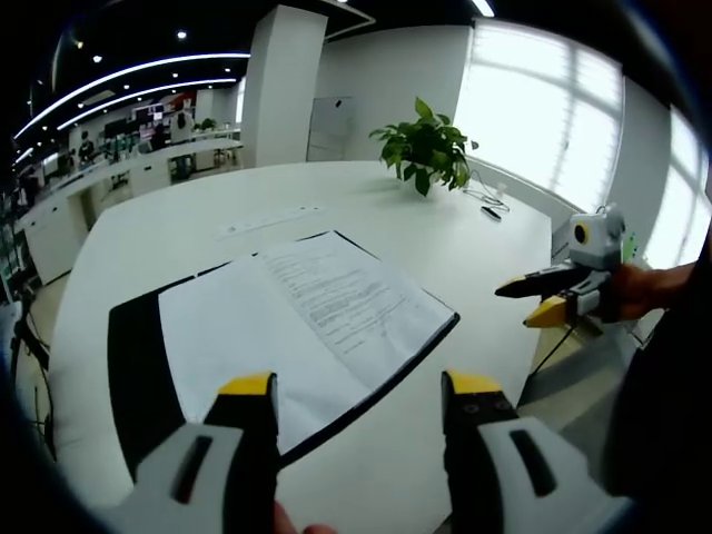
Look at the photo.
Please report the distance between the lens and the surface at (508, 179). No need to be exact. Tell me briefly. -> The surface at (508, 179) has a depth from the camera of 182 centimeters.
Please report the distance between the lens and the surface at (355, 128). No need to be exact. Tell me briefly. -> The surface at (355, 128) has a depth from the camera of 276 centimeters.
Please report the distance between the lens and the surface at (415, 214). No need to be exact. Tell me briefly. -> The surface at (415, 214) has a depth from the camera of 70 centimeters.
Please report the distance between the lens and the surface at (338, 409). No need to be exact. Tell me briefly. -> The surface at (338, 409) has a depth from the camera of 20 centimeters.
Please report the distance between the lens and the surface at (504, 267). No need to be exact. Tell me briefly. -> The surface at (504, 267) has a depth from the camera of 51 centimeters.
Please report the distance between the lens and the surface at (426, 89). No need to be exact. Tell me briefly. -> The surface at (426, 89) has a depth from the camera of 197 centimeters.
